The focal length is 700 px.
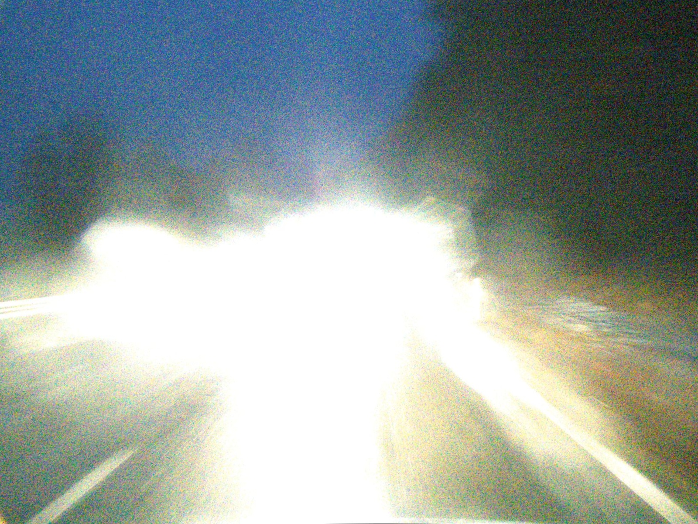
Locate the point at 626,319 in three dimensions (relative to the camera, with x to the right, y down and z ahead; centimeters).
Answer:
(582, 115, 1455)

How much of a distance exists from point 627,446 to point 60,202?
5852cm

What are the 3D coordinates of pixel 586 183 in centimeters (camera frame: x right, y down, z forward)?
(806, -254, 2354)

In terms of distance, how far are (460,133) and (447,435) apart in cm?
2991

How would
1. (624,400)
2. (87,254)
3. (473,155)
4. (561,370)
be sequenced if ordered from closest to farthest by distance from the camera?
(624,400), (561,370), (473,155), (87,254)

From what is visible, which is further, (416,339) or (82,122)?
(82,122)

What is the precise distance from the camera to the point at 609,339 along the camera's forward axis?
37.5 feet

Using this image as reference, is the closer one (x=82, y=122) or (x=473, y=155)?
(x=473, y=155)

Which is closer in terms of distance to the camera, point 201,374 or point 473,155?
point 201,374

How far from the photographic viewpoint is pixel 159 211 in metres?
75.5

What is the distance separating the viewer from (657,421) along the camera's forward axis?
634cm

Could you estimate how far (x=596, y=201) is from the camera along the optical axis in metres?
23.7

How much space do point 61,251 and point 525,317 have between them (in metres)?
47.0

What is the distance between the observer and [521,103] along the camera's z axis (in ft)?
75.6

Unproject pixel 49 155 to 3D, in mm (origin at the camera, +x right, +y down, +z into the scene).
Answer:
(-23606, -8009, 56723)

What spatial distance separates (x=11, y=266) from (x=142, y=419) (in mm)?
55967

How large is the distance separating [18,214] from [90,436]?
6016cm

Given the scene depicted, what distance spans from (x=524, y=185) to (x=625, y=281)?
17.0 metres

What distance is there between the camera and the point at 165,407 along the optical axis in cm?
729

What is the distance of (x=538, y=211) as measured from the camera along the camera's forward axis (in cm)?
3149

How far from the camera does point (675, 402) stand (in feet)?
23.1

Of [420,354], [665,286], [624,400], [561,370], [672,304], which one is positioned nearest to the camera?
[624,400]

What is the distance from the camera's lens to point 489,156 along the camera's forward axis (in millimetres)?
32873
